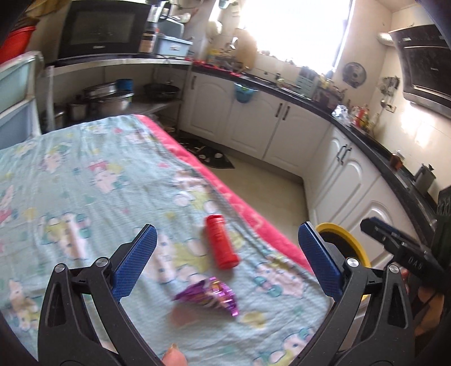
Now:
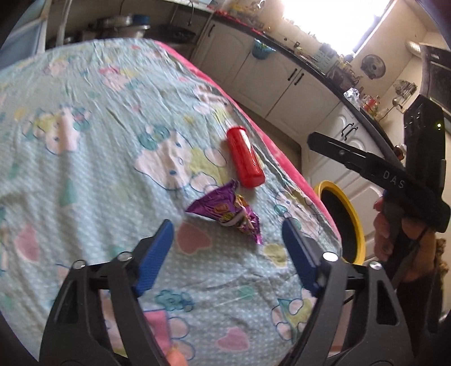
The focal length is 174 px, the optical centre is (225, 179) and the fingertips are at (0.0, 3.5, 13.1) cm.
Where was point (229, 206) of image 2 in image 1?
[204, 295]
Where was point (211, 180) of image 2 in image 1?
[194, 269]
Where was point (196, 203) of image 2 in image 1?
[181, 294]
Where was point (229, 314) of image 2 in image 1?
[214, 364]
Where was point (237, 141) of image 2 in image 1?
[214, 230]
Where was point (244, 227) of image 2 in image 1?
[220, 306]
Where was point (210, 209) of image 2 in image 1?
[192, 297]
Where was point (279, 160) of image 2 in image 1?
[260, 231]
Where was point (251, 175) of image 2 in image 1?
[226, 262]
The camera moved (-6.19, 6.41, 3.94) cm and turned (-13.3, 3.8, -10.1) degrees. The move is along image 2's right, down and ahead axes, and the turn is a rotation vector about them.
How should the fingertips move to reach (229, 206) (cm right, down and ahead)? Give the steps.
Match in image 1: (204, 295)
Lens distortion: too large to triangulate
Depth by eye ≈ 15.8 cm
Right of the camera = (x - centre x) * depth / focal length = (229 - 225) * 15.8 / 174 = 0.4 cm
Down from the camera = (y - centre y) * depth / focal length = (206 - 179) * 15.8 / 174 = 2.5 cm
From the fingertips = (right, down, depth) - fingertips = (0.4, 2.5, 15.8) - (0.0, 3.5, 13.1) = (0.4, -1.0, 2.7) cm
Is that point where the fingertips would close? no
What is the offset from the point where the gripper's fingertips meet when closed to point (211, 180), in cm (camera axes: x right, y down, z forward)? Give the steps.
Match in image 1: (194, 269)
Lens distortion: too large to triangulate
Depth by eye ≈ 20.1 cm
Right of the camera = (x - centre x) * depth / focal length = (211 - 225) * 20.1 / 174 = -1.6 cm
Down from the camera = (y - centre y) * depth / focal length = (180 - 179) * 20.1 / 174 = 0.1 cm
From the fingertips = (right, down, depth) - fingertips = (-1.6, 0.1, 20.1) - (0.0, 3.5, 13.1) = (-1.6, -3.4, 7.0) cm
Is that point where the fingertips would close? no
